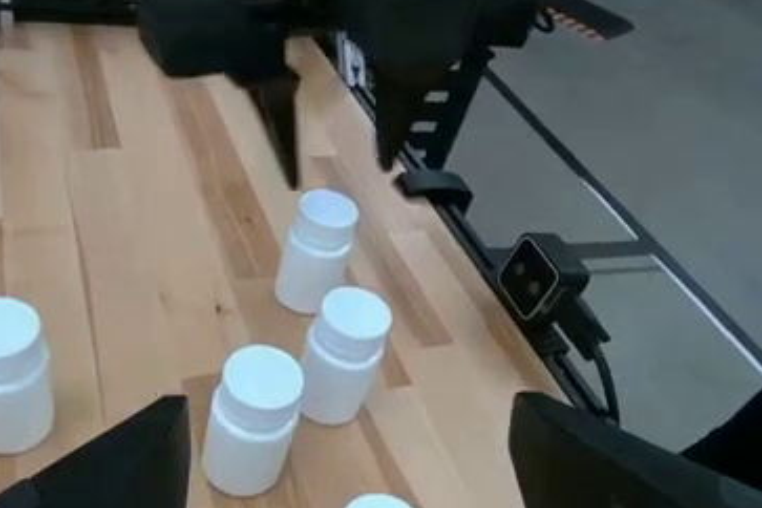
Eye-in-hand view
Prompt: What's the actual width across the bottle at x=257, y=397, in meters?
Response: 0.038 metres.

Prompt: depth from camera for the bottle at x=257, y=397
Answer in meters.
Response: 0.287 metres.

